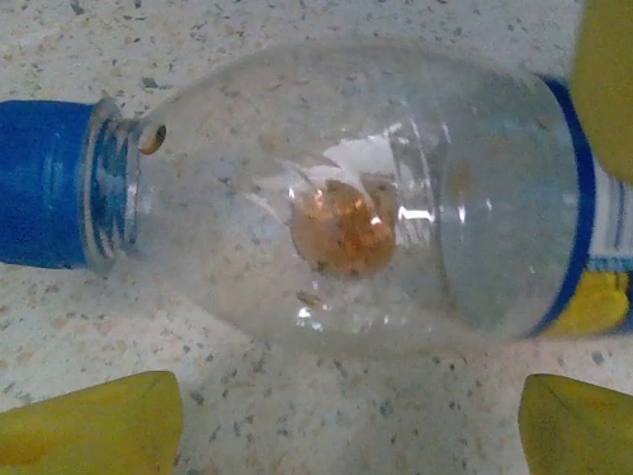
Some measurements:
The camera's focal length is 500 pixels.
Question: Hey, which is nearer the camera, the spot at pixel (53, 445) or the spot at pixel (280, 465)?
Answer: The spot at pixel (53, 445)

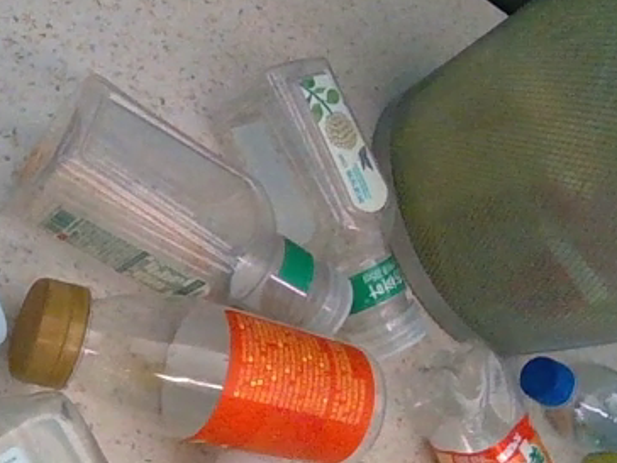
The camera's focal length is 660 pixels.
Question: Hey, which is nearer the camera, the spot at pixel (411, 114) or the spot at pixel (99, 61)?
Answer: The spot at pixel (99, 61)

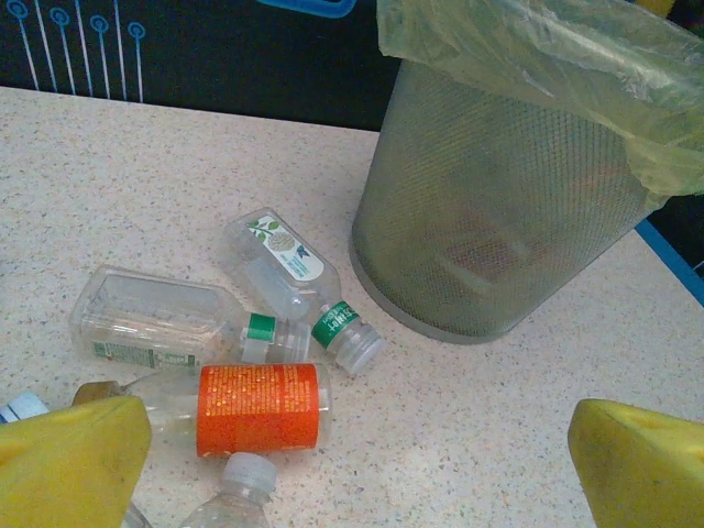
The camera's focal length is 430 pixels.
Question: Hey, which is nearer the camera, the spot at pixel (143, 315) or the spot at pixel (376, 399)?
Answer: The spot at pixel (143, 315)

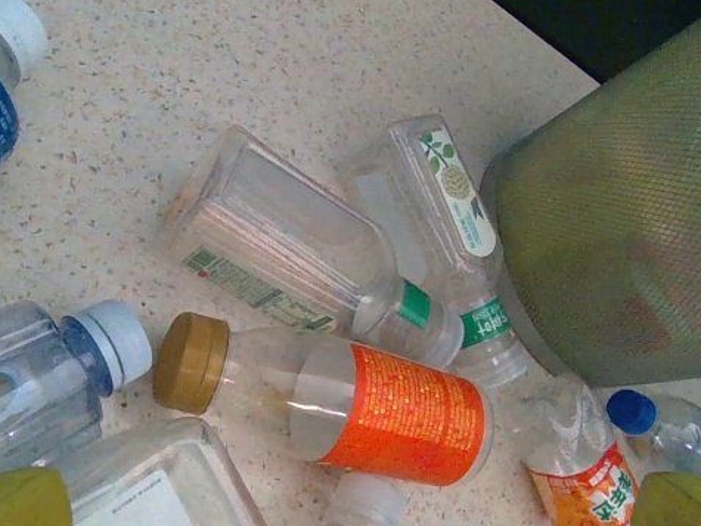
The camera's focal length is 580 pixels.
Question: Hey, which is nearer the camera, the spot at pixel (464, 64) or the spot at pixel (567, 339)?
Answer: The spot at pixel (567, 339)

